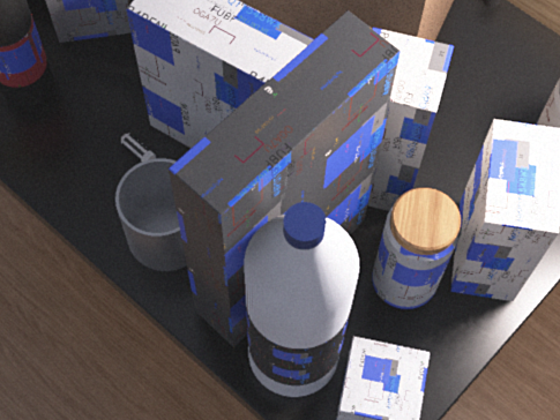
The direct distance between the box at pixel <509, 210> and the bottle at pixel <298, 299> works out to 228 millimeters.
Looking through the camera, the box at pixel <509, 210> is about 860 millimeters away.
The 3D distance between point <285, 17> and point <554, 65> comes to 320 millimeters.
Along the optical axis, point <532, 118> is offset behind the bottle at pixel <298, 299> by 356 millimeters.
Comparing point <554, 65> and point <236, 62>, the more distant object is point <554, 65>.
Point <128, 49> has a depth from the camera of 1128 millimeters.
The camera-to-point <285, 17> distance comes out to 1008 millimeters.
